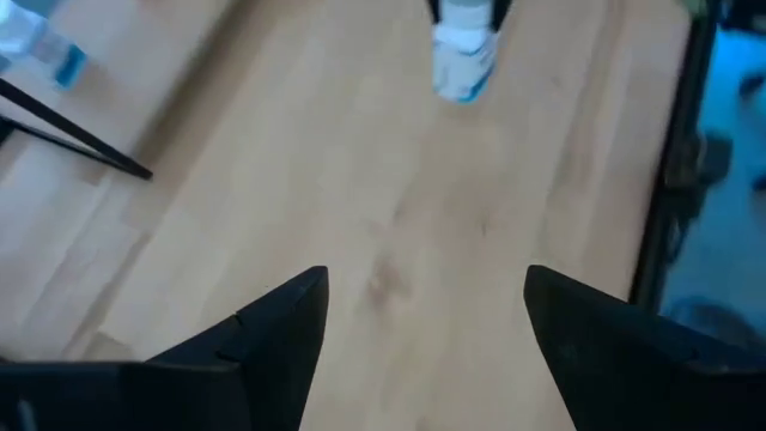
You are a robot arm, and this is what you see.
| left or right the white bottle at pixel (463, 35) | Right. |
| estimated depth of the white bottle at pixel (463, 35) | 10.5 inches. |
| Tool tip up/down in camera frame to the white bottle at pixel (463, 35) | Up. |
